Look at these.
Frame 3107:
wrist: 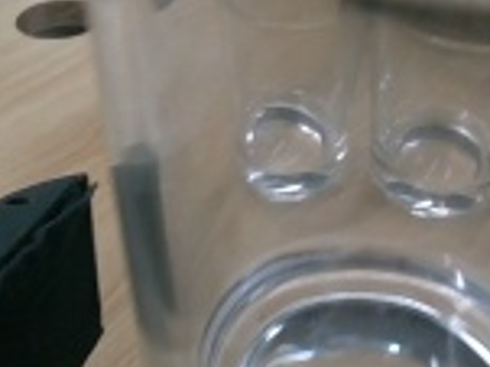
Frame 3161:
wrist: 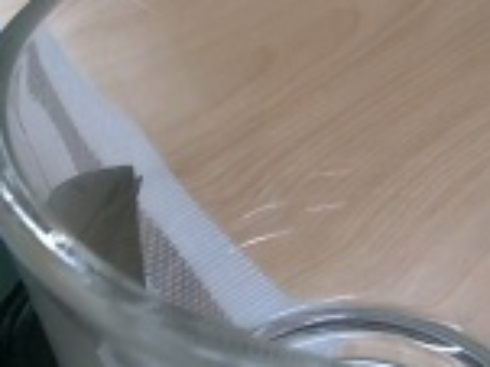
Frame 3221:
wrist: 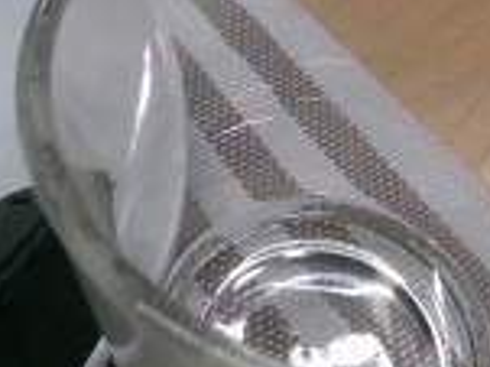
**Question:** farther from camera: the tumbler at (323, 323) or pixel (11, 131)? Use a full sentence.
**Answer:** Of the tumbler at (323, 323) and pixel (11, 131), the one sitting further away is pixel (11, 131).

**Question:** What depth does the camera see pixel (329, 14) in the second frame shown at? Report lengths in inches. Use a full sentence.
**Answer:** The distance between the lens and pixel (329, 14) in the second frame shown is 5.5 inches.

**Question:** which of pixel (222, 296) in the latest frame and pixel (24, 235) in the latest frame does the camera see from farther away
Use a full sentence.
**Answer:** Measured from the camera, the farther of pixel (222, 296) in the latest frame and pixel (24, 235) in the latest frame is pixel (222, 296) in the latest frame.

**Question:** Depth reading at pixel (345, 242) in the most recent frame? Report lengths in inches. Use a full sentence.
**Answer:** Relative to the camera, pixel (345, 242) in the most recent frame sits at a depth of 4.7 inches.

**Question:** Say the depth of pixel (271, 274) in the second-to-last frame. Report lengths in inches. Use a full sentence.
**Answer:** Judging by eye, pixel (271, 274) in the second-to-last frame is 7.0 inches from the camera.

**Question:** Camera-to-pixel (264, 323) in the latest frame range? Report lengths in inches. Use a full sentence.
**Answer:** The z-distance from the camera to pixel (264, 323) in the latest frame is 4.7 inches.

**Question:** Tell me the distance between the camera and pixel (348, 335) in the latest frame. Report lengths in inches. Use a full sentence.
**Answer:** Judging by eye, pixel (348, 335) in the latest frame is 4.5 inches from the camera.

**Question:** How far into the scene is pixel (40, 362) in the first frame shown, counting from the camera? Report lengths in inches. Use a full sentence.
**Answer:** The distance between the camera and pixel (40, 362) in the first frame shown comes out to 3.8 inches.

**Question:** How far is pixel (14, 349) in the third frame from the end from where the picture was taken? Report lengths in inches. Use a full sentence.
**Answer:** From the lens, pixel (14, 349) in the third frame from the end is about 3.6 inches away.

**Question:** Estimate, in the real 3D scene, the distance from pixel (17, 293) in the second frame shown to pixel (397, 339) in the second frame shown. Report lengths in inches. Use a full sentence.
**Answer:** The 3D distance between pixel (17, 293) in the second frame shown and pixel (397, 339) in the second frame shown comes to 4.4 inches.

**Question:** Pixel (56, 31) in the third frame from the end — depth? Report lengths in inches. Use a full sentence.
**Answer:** The picture puts pixel (56, 31) in the third frame from the end at a depth of 15.9 inches.

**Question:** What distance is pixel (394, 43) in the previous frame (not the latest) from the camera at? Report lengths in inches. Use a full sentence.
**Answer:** Along the camera's viewing axis, pixel (394, 43) in the previous frame (not the latest) is 5.7 inches out.

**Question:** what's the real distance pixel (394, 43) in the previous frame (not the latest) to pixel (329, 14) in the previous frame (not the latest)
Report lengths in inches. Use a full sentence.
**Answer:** A straight line from pixel (394, 43) in the previous frame (not the latest) to pixel (329, 14) in the previous frame (not the latest) would be 0.6 inches long.

